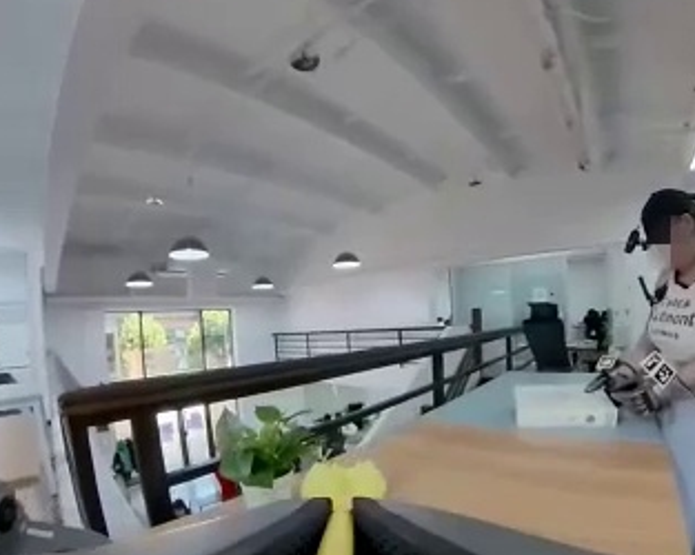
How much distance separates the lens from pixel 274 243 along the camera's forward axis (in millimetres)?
6812

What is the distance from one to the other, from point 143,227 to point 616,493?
22.930 feet

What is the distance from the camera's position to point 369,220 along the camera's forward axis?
21.736 ft

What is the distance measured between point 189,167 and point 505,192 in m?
4.816

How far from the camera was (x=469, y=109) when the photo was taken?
3.709 m

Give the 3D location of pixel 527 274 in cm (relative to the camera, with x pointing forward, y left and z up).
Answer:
(588.2, -335.2, 13.1)

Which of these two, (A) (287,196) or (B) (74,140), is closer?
(B) (74,140)

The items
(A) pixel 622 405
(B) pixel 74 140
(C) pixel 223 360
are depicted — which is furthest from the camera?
(C) pixel 223 360

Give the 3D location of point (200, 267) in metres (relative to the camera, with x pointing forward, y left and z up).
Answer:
(6.202, 2.824, 0.243)

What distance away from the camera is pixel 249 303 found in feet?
21.894

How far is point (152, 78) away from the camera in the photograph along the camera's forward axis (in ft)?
9.265

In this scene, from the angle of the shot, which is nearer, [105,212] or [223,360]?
[105,212]

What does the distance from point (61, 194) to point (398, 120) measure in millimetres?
3600

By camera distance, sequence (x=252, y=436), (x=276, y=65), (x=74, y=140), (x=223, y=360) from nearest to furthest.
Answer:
1. (x=252, y=436)
2. (x=74, y=140)
3. (x=276, y=65)
4. (x=223, y=360)

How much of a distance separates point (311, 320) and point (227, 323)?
1.666 metres

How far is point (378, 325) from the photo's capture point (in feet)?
20.195

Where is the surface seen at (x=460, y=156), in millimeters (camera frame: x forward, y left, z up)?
(4833, -1671, 1829)

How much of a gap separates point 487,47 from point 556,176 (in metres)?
2.818

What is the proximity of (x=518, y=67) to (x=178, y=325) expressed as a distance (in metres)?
6.596

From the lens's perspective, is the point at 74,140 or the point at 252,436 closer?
the point at 252,436

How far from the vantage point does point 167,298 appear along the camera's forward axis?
19.562ft

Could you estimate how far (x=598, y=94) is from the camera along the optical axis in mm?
2954

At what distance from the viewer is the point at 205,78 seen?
290.4 cm
